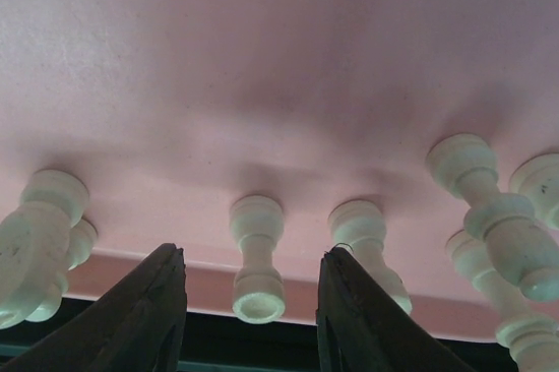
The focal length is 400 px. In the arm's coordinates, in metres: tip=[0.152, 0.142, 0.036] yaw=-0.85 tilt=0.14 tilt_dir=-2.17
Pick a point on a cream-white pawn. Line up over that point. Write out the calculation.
Cream-white pawn: pixel (357, 223)
Going straight down, the gripper lands at: (256, 269)
Error right in the image ≈ 0.029 m
Error up in the image ≈ -0.004 m
Image right, in the arm's axes = (cos(yaw), sin(yaw)) = (cos(-0.85), sin(-0.85)) = (0.660, -0.751)
Image up, in the arm's axes = (-sin(yaw), cos(yaw)) = (0.751, 0.660)
Move = error right * image right + error up * image up = 0.029 * (0.660, -0.751) + (-0.004) * (0.751, 0.660) = (0.016, -0.024) m
New position = tip + move = (0.152, 0.142) + (0.016, -0.024) = (0.168, 0.118) m
Length of the move = sqrt(0.016^2 + (-0.024)^2) = 0.029 m
Lined up already (within 0.02 m)? 0.029 >= 0.02, so no
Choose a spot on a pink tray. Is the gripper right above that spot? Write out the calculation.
Pink tray: pixel (194, 48)
Going straight down, the gripper lands at: (256, 269)
Error right in the image ≈ -0.014 m
Error up in the image ≈ 0.047 m
Image right, in the arm's axes = (cos(yaw), sin(yaw)) = (cos(-0.85), sin(-0.85)) = (0.660, -0.751)
Image up, in the arm's axes = (-sin(yaw), cos(yaw)) = (0.751, 0.660)
Move = error right * image right + error up * image up = -0.014 * (0.660, -0.751) + 0.047 * (0.751, 0.660) = (0.026, 0.042) m
New position = tip + move = (0.152, 0.142) + (0.026, 0.042) = (0.178, 0.184) m
Length of the move = sqrt(0.026^2 + 0.042^2) = 0.049 m
Lined up (within 0.02 m)? 0.049 >= 0.02, so no
